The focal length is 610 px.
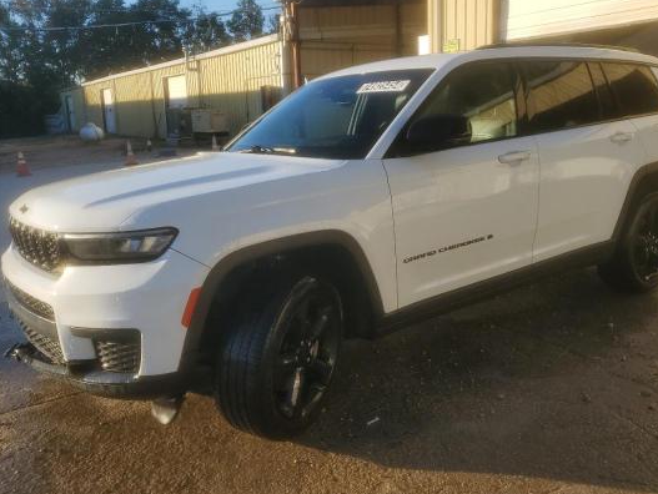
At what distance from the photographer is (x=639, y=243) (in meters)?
4.30

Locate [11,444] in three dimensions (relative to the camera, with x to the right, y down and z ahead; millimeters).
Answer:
(-1500, 936, 2967)

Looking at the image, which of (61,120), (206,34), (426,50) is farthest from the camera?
(206,34)

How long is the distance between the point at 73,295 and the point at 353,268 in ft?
3.91

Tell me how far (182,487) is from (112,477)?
33cm

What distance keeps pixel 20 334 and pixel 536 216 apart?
356cm

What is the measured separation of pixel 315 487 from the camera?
8.30 feet

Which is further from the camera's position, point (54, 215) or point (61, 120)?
point (61, 120)

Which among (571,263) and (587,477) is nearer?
(587,477)

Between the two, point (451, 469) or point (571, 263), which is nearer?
point (451, 469)

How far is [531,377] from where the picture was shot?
11.0 feet

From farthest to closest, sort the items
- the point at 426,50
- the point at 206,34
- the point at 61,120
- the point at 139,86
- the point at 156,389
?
the point at 206,34 → the point at 61,120 → the point at 139,86 → the point at 426,50 → the point at 156,389

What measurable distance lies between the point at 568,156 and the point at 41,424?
3287mm

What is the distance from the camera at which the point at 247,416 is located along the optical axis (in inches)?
102

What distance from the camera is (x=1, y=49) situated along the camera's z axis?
56534 millimetres

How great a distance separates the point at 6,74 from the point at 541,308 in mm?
64175

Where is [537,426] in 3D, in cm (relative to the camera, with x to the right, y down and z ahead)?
(99, 85, 287)

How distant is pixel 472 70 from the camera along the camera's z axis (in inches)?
135

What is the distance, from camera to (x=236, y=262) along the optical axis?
2.47 m

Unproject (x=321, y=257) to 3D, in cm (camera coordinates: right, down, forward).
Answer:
(-3, 5, 287)

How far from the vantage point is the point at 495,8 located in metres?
11.3

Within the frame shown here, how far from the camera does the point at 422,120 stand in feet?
9.60

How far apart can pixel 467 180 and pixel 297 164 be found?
2.95ft
